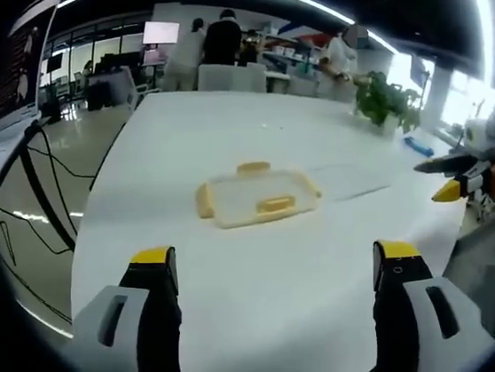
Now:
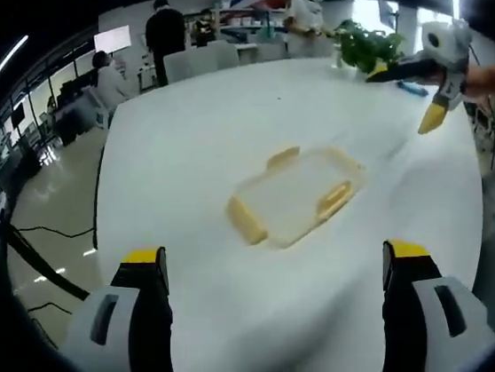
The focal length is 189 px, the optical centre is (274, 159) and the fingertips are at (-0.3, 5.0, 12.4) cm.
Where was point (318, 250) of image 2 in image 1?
[247, 240]
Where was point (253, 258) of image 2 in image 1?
[196, 228]
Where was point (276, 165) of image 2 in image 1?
[247, 172]
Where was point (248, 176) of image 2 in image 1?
[222, 174]
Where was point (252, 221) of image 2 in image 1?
[207, 201]
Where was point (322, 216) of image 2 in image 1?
[260, 215]
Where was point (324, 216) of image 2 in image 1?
[262, 216]
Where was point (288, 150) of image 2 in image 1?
[259, 163]
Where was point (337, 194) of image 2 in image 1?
[279, 203]
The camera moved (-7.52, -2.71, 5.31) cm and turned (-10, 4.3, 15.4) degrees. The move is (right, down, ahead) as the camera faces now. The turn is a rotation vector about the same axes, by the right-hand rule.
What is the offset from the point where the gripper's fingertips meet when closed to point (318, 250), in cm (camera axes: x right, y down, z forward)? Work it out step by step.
In image 1: (247, 240)
Lens distortion: too large to triangulate
Depth: about 18.4 cm
Right of the camera: about 4.8 cm
Down from the camera: about 9.9 cm
Offset = (right, down, depth) - fingertips = (4.8, 9.9, 18.4) - (-0.3, 5.0, 12.4) = (5.1, 4.9, 6.0) cm
If I closed now, would that point be between the fingertips? no
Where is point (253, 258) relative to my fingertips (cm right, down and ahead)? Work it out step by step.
In image 1: (196, 228)
Lens distortion: too large to triangulate
Depth: about 17.8 cm
Right of the camera: about -2.3 cm
Down from the camera: about 10.5 cm
Offset = (right, down, depth) - fingertips = (-2.3, 10.5, 17.8) - (-0.3, 5.0, 12.4) = (-2.0, 5.5, 5.4) cm
If I closed now, would that point be between the fingertips? no
